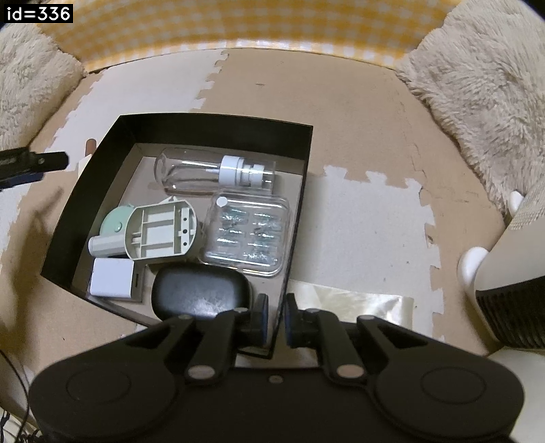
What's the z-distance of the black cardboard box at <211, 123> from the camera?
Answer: Maybe 0.21 m.
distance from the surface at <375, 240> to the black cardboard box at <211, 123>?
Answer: About 0.18 m, straight-line.
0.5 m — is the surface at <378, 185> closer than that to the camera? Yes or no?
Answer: yes
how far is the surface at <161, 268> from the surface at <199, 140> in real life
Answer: roughly 0.13 m
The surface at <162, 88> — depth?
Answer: Somewhere near 0.32 m.
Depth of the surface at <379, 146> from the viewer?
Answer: About 0.28 m from the camera.
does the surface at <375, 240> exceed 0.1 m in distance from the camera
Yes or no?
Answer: yes
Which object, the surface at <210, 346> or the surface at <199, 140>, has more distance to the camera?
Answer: The surface at <199, 140> is further.
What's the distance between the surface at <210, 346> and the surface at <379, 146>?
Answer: 0.29 m or so.
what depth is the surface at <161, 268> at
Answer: About 0.18 m.
